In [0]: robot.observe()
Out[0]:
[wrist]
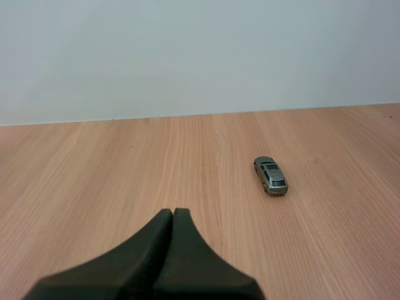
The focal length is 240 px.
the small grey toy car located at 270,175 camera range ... 297 millimeters
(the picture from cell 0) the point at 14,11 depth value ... 373 millimeters
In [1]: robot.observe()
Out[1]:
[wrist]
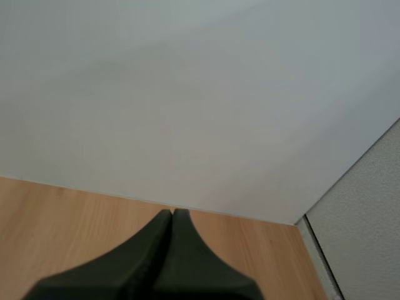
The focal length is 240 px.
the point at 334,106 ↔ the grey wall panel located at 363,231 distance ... 243 millimeters
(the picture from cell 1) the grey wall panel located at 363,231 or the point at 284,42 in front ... The point at 284,42
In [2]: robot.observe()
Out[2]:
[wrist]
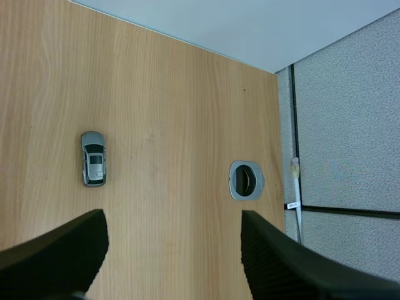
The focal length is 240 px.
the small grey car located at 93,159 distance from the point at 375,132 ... 387 millimeters
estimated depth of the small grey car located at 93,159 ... 285 millimeters
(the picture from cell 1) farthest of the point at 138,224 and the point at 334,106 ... The point at 138,224
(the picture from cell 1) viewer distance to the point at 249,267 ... 482 millimeters
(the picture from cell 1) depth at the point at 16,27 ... 279 millimeters
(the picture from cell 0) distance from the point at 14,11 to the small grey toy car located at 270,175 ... 455 millimeters
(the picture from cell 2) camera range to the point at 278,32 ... 375 millimeters
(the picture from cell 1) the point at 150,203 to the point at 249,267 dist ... 238 millimeters
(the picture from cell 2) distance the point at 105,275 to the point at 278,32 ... 423 millimeters
